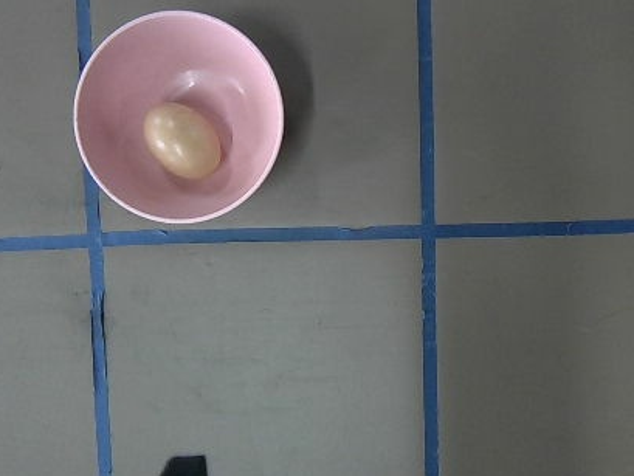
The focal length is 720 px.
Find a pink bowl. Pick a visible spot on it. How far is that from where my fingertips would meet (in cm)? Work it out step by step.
Where the fingertips would meet: pixel (422, 470), depth ≈ 16.0 cm
Pink bowl: pixel (123, 149), depth ≈ 49.3 cm
Forward = object depth - fingertip depth = 49.3 - 16.0 = 33.3 cm
Right of the fingertips ≈ -18.1 cm
Down from the fingertips ≈ -10.0 cm
Distance = sqrt(forward^2 + right^2 + down^2) = sqrt(33.3^2 + (-18.1)^2 + (-10.0)^2) = 39.2 cm
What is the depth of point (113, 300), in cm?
52.1
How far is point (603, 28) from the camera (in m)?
0.50
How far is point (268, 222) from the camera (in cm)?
51.3
